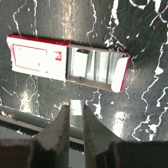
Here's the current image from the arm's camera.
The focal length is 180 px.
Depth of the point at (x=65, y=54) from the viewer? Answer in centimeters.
17.4 cm

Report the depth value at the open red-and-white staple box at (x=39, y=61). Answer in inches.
7.3 in

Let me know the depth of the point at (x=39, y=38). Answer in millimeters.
186 mm

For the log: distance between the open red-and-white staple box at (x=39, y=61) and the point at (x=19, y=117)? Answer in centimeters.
12.3 cm

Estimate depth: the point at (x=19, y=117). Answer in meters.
0.268 m

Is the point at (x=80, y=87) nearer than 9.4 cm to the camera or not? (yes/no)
no

